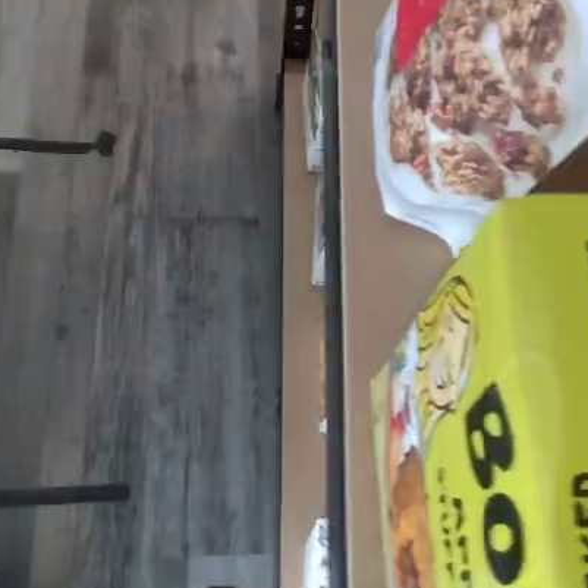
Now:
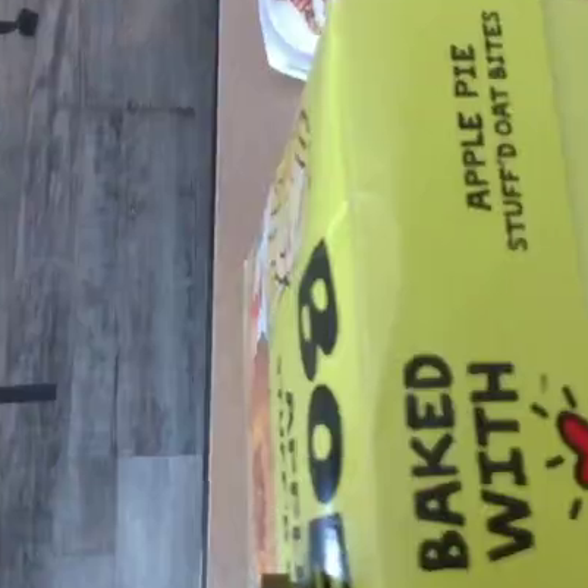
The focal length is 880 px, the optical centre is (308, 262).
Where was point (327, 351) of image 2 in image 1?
[504, 467]
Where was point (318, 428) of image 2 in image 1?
[497, 527]
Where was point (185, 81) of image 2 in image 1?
[250, 194]
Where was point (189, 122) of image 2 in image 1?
[254, 232]
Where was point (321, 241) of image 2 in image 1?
[493, 383]
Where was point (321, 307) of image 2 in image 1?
[496, 433]
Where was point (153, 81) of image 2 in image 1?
[220, 194]
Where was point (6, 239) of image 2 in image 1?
[84, 344]
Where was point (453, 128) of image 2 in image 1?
out of view
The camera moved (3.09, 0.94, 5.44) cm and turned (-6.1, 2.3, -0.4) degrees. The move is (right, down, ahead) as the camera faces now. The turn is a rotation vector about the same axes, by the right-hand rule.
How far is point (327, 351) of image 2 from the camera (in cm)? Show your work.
In image 1: (504, 467)
Lens distortion: small
With the camera's turn undone = (504, 467) rotated by (6.1, -2.3, 0.4) degrees = (463, 370)
Parallax in x = 463 − 327 = 136 px
Pixels from centre = 463 − 308 = 155 px
Depth = (focal length × move right − pixels from centre × move ahead) / parallax = (880 × 3.09 − 155 × 5.44) / 136 = (2719.2 − 843.2) / 136 = 1876 / 136 = 13.8 cm
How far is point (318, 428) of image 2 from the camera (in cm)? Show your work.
In image 1: (497, 527)
Lens distortion: small
With the camera's turn undone = (497, 527) rotated by (6.1, -2.3, 0.4) degrees = (455, 427)
Parallax in x = 455 − 318 = 137 px
Pixels from centre = 455 − 308 = 147 px
Depth = (focal length × move right − pixels from centre × move ahead) / parallax = (880 × 3.09 − 147 × 5.44) / 137 = (2719.2 − 799.68) / 137 = 1919.52 / 137 = 14.0 cm
